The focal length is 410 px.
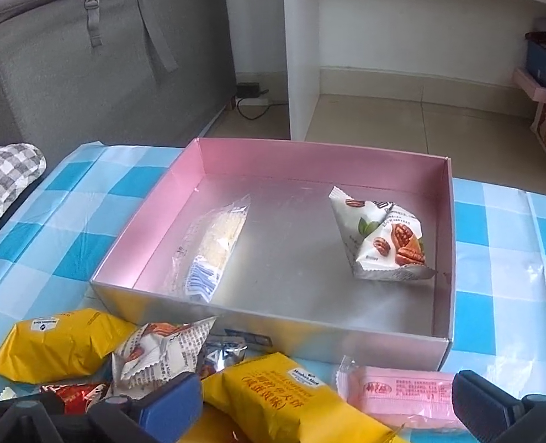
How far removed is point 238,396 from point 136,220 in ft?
0.620

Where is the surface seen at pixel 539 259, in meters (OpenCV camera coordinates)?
(0.229, 0.027, 0.302)

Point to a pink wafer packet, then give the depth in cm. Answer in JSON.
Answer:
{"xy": [402, 391], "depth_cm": 21.0}

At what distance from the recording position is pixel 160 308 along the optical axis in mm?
268

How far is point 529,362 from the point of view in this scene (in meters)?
0.234

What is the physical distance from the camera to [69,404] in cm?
21.7

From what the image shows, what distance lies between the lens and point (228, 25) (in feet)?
3.770

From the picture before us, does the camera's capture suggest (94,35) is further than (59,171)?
Yes

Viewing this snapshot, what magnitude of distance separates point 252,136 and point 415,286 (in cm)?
89.6

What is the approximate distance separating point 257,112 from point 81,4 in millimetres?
733

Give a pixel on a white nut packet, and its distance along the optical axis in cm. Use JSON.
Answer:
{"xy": [386, 242], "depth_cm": 26.3}

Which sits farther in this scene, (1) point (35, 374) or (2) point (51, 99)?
(2) point (51, 99)

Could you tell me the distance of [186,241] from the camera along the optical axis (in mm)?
330

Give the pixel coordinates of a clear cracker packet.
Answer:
[215,247]

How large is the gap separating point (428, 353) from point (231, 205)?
22.6 cm

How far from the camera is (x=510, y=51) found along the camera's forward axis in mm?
1039

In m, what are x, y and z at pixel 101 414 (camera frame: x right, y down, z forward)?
(-0.040, 0.042, 0.080)

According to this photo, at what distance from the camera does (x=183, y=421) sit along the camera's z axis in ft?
0.356

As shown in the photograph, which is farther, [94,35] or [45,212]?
[94,35]

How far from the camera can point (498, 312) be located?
27.0 cm

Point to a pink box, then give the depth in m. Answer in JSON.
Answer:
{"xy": [319, 151], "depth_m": 0.383}
